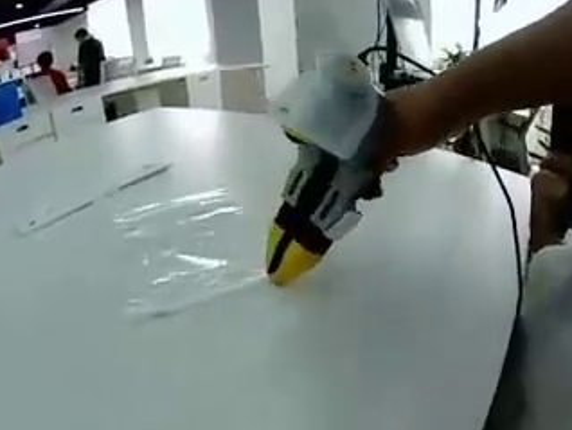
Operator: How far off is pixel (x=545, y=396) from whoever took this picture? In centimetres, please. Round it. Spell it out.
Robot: Twenty-two centimetres
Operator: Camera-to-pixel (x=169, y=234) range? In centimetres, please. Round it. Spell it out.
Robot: Forty-four centimetres
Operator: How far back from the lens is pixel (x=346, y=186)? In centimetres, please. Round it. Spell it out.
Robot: Thirty-one centimetres
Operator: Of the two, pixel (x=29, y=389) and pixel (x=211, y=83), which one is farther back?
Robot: Pixel (x=211, y=83)
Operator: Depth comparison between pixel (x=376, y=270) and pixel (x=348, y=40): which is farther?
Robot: Pixel (x=348, y=40)
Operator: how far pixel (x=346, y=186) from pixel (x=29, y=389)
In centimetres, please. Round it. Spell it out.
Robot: Thirty centimetres
